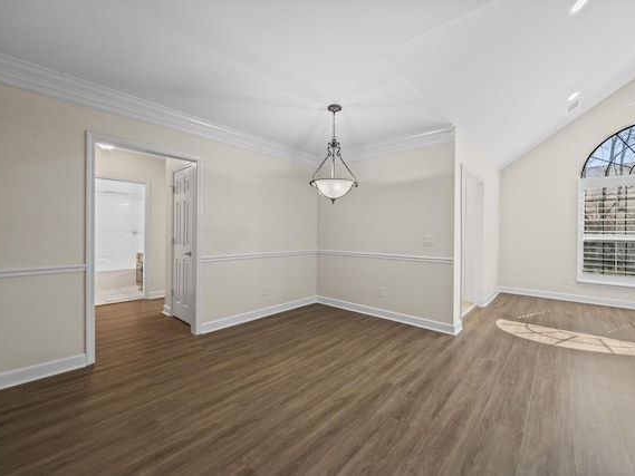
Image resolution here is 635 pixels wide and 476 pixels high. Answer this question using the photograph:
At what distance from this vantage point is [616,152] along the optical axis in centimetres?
485

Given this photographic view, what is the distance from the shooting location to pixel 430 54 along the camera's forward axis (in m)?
2.20

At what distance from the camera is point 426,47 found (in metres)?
2.12

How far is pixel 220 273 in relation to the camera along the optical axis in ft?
12.2

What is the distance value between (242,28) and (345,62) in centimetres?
82

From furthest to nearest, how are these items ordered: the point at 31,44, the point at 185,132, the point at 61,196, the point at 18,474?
the point at 185,132 → the point at 61,196 → the point at 31,44 → the point at 18,474

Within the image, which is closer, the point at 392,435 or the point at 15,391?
the point at 392,435

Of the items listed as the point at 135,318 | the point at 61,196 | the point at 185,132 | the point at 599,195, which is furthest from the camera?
the point at 599,195

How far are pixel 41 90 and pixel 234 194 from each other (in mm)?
1977

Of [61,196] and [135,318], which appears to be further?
[135,318]

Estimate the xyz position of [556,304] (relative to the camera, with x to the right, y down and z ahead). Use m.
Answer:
(4.30, 1.21, 4.92)

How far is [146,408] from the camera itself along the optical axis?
2069 mm

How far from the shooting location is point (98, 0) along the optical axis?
1695 mm

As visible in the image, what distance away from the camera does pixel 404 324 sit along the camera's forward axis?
3.85m

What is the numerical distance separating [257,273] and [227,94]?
237 cm

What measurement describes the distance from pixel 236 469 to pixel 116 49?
295 cm

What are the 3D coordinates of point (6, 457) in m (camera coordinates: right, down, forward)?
(-1.75, 1.24, 1.62)

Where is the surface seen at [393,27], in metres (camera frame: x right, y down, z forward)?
(0.52, -1.43, 1.90)

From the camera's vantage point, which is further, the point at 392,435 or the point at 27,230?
the point at 27,230

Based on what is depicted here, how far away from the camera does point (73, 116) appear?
2623 mm

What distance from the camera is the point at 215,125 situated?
139 inches

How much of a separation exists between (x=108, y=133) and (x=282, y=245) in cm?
254

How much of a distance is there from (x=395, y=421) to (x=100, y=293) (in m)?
6.06
